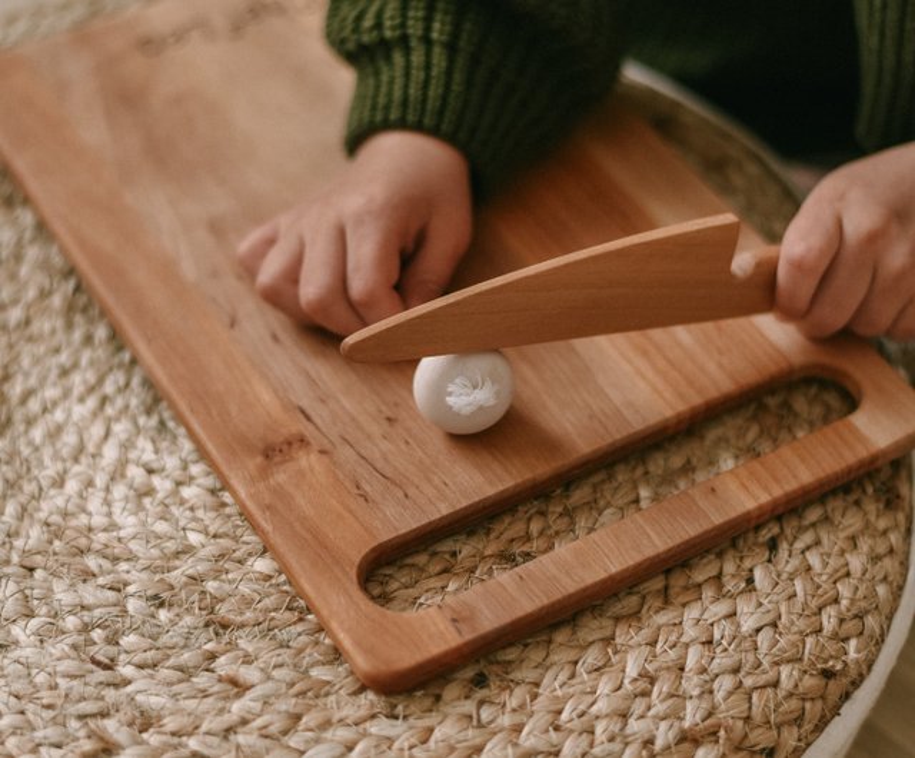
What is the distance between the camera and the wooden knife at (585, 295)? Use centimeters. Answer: 50.9
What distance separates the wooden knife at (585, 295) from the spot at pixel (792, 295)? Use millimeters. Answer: 75
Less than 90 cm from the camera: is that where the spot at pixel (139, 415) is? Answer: yep
